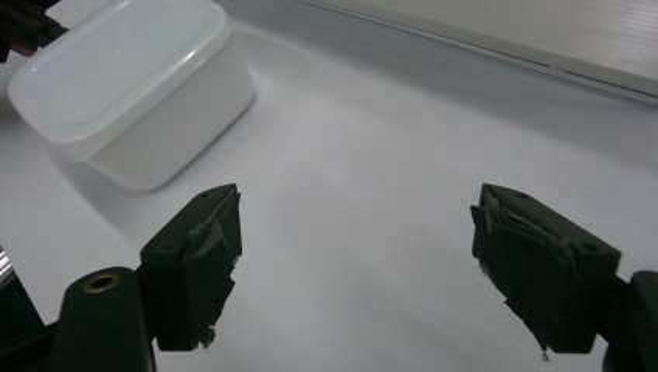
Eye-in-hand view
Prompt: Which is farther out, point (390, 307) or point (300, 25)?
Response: point (300, 25)

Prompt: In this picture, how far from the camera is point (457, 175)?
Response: 190 millimeters

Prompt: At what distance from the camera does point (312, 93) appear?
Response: 244 millimeters

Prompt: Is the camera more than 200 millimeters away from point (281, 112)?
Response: yes

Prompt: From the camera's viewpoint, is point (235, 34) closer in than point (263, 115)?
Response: no

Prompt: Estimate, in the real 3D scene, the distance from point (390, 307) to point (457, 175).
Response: 82 millimeters

